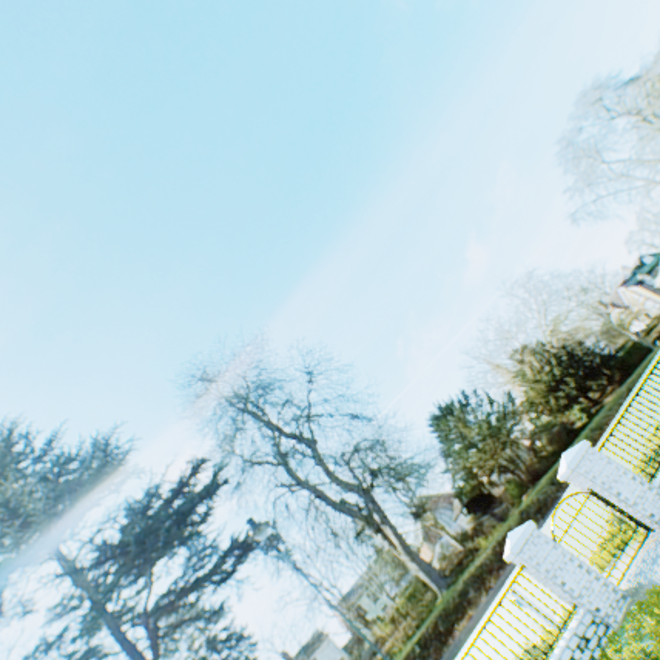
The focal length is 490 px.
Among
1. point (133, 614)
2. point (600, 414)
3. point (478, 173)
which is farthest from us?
point (478, 173)

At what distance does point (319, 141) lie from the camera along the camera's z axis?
67738 mm

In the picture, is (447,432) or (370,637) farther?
(447,432)

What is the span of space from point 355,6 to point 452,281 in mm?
35191

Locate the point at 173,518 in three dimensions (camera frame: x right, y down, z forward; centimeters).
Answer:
(-1979, 2425, 6209)

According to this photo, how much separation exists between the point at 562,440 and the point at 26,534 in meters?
66.1

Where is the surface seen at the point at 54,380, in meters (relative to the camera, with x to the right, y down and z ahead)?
(-33.42, 6.41, 61.91)

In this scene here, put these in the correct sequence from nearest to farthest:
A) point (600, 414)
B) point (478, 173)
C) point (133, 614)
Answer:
point (133, 614), point (600, 414), point (478, 173)

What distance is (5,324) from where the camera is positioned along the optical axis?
60.3m

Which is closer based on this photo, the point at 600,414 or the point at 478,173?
the point at 600,414

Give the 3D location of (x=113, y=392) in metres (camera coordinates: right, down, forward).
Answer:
(-27.48, 8.26, 64.17)

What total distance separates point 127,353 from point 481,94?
55917mm

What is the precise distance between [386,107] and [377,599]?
208ft

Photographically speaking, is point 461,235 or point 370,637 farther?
point 461,235

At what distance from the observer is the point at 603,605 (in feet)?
30.0

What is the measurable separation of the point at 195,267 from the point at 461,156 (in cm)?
3832

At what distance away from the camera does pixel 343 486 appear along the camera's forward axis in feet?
216

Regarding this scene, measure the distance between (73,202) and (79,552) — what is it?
41833 mm

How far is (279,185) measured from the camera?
2703 inches

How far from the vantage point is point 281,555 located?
62.4m

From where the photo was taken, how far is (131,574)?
58.6m

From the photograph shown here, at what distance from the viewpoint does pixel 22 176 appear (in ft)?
200

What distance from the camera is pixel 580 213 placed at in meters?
63.4
